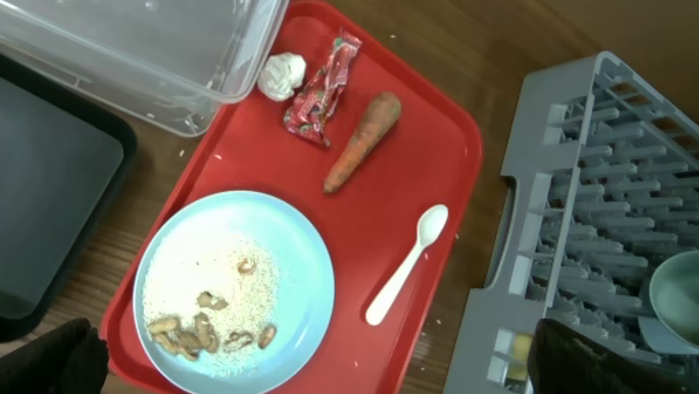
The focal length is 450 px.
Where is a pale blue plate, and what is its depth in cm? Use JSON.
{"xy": [244, 212], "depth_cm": 41.7}
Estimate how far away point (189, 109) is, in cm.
40.7
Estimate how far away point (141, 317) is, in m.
0.371
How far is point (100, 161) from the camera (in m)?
0.379
